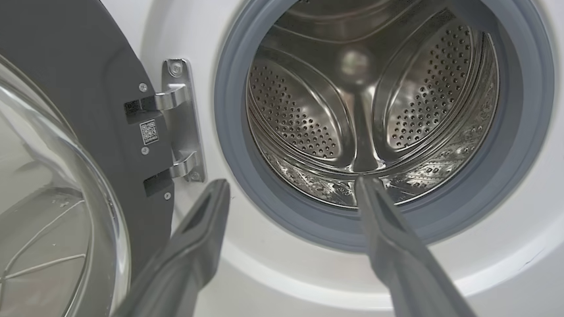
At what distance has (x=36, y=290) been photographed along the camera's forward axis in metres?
0.259

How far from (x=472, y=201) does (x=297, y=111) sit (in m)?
0.468

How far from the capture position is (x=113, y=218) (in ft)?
0.674

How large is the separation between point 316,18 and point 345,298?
518 mm

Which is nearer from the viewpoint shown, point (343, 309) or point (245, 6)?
point (245, 6)

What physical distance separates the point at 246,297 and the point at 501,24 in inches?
17.33

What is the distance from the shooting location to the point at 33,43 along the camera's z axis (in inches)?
8.68

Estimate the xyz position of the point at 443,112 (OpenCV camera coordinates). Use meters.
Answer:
(0.363, -0.105, 0.717)

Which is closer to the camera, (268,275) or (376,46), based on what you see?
(268,275)

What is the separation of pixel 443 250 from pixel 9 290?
16.98 inches

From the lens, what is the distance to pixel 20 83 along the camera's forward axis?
21.4 cm

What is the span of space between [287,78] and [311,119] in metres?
0.108

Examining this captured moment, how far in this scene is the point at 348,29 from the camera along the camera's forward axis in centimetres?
65.8

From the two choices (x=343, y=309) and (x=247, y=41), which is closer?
(x=247, y=41)

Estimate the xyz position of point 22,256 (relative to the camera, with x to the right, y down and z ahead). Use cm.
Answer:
(-19.4, 7.3, 24.5)

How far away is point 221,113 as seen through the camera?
359mm

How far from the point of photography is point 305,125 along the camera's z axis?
77.2 centimetres

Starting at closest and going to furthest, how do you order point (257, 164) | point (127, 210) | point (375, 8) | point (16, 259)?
point (16, 259) → point (127, 210) → point (257, 164) → point (375, 8)

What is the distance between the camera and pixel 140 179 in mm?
312

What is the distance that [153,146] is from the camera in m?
0.318

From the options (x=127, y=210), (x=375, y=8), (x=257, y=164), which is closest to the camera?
(x=127, y=210)

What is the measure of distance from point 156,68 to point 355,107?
0.483m

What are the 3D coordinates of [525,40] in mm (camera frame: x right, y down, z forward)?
(217, -106, 277)
